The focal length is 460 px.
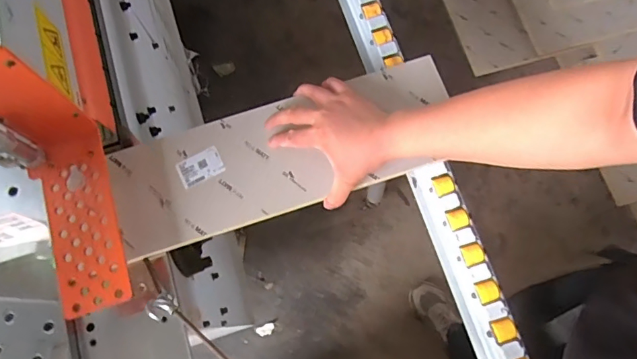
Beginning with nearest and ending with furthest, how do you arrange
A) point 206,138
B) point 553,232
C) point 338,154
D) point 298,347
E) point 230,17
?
point 338,154 < point 206,138 < point 298,347 < point 553,232 < point 230,17

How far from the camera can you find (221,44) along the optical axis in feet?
5.659

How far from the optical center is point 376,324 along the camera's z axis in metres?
1.450

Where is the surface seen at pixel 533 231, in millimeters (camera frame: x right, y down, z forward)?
(746, 181, 1595)

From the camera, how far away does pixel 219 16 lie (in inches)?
68.75

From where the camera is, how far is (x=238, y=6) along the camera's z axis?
5.789 feet

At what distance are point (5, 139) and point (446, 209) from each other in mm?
543

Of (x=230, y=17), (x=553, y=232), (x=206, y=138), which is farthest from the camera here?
(x=230, y=17)

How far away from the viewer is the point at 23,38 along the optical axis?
463mm

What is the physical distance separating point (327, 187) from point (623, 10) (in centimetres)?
112.6

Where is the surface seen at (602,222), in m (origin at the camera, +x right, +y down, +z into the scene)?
(0.969, 0.146, 1.572)

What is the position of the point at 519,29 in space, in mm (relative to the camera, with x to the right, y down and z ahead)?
(543, -404, 1245)

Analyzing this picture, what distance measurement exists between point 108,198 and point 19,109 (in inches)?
5.40

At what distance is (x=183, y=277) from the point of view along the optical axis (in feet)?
2.384

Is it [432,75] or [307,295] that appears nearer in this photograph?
[432,75]

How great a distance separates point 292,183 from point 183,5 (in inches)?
53.22

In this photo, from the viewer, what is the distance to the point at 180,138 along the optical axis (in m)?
0.640

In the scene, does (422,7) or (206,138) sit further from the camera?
(422,7)

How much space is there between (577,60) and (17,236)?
62.73 inches

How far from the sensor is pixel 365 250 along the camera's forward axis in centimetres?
151.4

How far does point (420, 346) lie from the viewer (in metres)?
1.429

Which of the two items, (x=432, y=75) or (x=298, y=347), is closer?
(x=432, y=75)

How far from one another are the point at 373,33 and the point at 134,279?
49.7 cm
